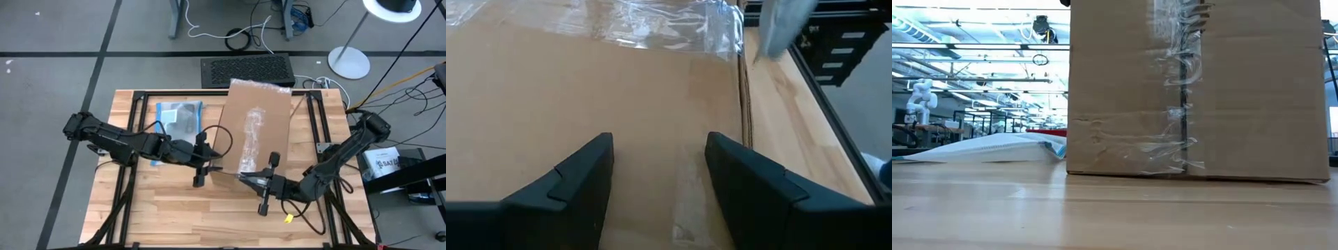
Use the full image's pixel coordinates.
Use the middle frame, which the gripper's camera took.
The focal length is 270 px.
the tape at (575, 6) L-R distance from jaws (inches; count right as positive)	-2.0
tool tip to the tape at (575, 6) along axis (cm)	9.5
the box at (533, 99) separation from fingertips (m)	0.067
